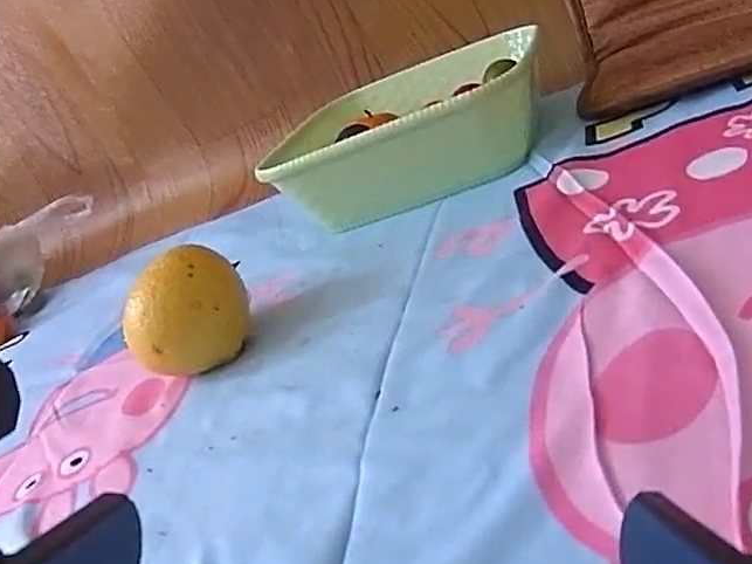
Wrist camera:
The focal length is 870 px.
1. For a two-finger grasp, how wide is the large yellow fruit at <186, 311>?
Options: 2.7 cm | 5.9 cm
5.9 cm
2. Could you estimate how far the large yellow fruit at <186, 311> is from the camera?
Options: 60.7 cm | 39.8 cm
39.8 cm
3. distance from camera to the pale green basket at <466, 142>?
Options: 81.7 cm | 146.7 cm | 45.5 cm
45.5 cm
